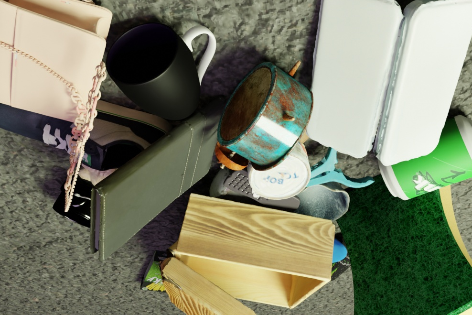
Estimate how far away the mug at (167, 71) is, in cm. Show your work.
Edges: (106, 57), (213, 56)
True size ≈ 12.3 cm
Size in the image = √((213 − 106)² + (57 − 56)²) = 107 px
Focal length ≈ 440 px
Distance from the camera = focal length × true size ÷ size in the image = 440 × 12.3 ÷ 107 = 50.6 cm
